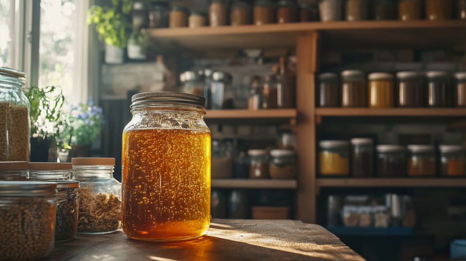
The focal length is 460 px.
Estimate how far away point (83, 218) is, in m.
0.617
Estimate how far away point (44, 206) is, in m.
0.488
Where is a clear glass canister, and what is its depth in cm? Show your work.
Pixel: (167, 167)
Edge pixels: (164, 240), (168, 93)
Span in the image = √((168 - 164)² + (240 - 93)²) = 147 px
Actual span ≈ 18.2 cm
Distance = focal length · actual span / span in the image = 460 · 18.2 / 147 = 57.0 cm
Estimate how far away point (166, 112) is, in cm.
59.3
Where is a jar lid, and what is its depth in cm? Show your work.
Pixel: (167, 98)
Edge pixels: (132, 98), (205, 99)
Span in the image = √((205 - 132)² + (99 - 98)²) = 73 px
Actual span ≈ 9.1 cm
Distance = focal length · actual span / span in the image = 460 · 9.1 / 73 = 57.3 cm
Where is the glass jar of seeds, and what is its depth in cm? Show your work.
Pixel: (97, 195)
Edge pixels: (92, 157), (102, 233)
Span in the image = √((102 - 92)² + (233 - 157)²) = 77 px
Actual span ≈ 10.4 cm
Distance = focal length · actual span / span in the image = 460 · 10.4 / 77 = 62.1 cm
